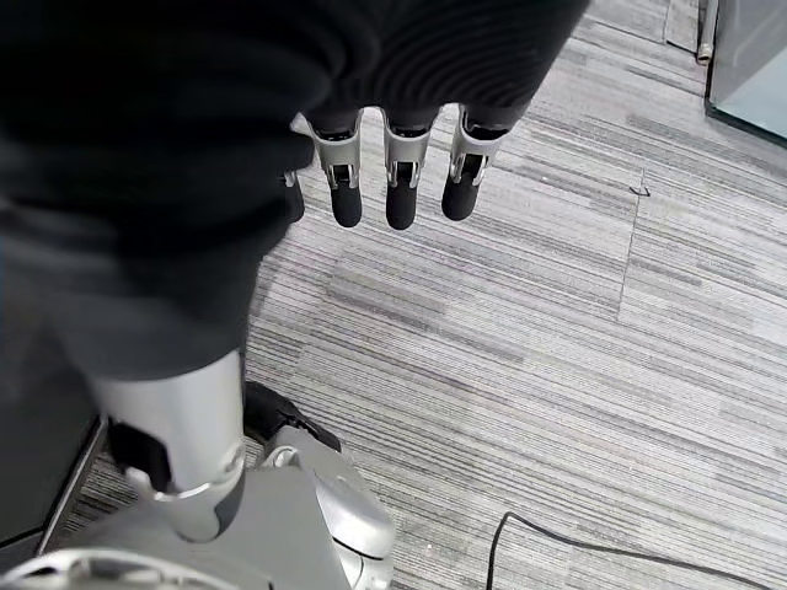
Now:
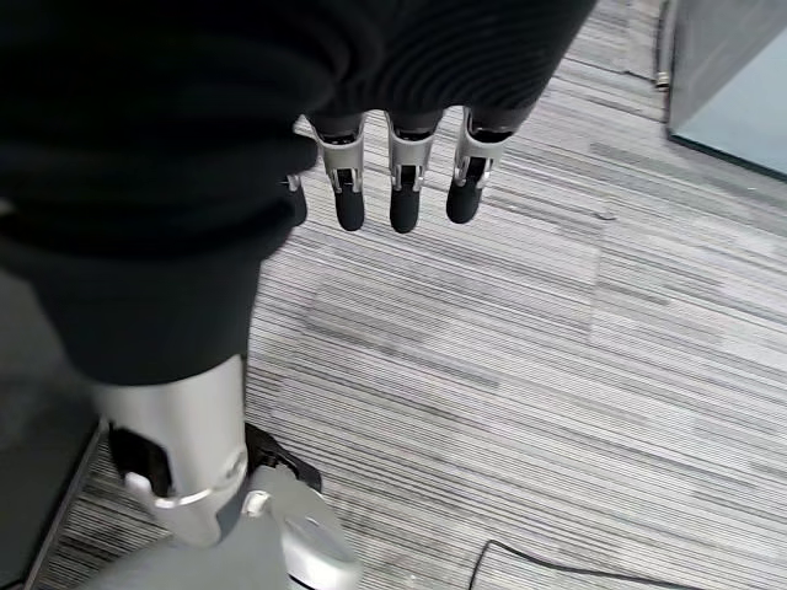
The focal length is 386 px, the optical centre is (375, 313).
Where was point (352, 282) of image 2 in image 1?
[375, 250]
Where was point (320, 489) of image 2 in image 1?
[340, 455]
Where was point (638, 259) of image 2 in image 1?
[672, 238]
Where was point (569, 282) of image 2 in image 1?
[600, 258]
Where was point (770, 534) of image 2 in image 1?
out of view
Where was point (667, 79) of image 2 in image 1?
[709, 52]
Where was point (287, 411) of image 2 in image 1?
[307, 377]
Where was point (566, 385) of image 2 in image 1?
[591, 363]
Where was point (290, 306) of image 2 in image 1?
[312, 273]
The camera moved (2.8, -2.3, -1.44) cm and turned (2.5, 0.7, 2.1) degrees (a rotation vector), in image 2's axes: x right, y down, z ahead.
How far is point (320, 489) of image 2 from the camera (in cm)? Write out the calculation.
In image 1: (340, 455)
Lens distortion: small
With the camera's turn undone = (340, 455) rotated by (-2.5, -0.7, -2.1) degrees = (340, 476)
Disparity in x = 340 − 320 = 20 px
Pixels from centre = 340 − 375 = -35 px
Depth = (focal length × move right − pixels from centre × move ahead) ÷ disparity = (386 × 2.8 − (-35) × (-1.44)) ÷ 20 = (1080.8 − 50.4) ÷ 20 = 1030.4 ÷ 20 = 51.5 cm
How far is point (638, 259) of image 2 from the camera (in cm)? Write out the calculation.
In image 1: (672, 238)
Lens distortion: small
With the camera's turn undone = (672, 238) rotated by (-2.5, -0.7, -2.1) degrees = (660, 245)
Disparity in x = 660 − 638 = 22 px
Pixels from centre = 660 − 375 = 285 px
Depth = (focal length × move right − pixels from centre × move ahead) ÷ disparity = (386 × 2.8 − 285 × (-1.44)) ÷ 22 = (1080.8 − (-410.4)) ÷ 22 = 1491.2 ÷ 22 = 67.8 cm
